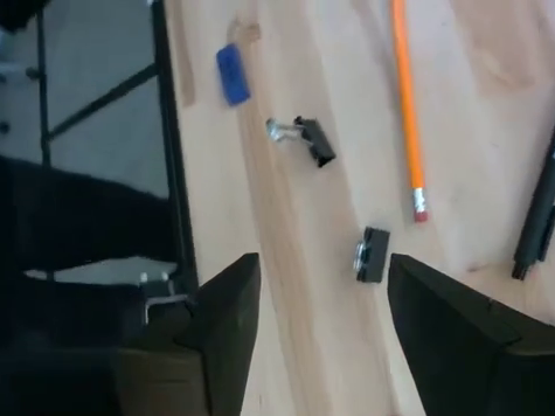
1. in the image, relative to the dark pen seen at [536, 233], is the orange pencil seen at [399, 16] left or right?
Left.
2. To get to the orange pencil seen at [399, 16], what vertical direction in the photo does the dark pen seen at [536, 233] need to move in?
Up.
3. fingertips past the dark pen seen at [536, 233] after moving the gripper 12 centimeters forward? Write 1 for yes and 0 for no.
1
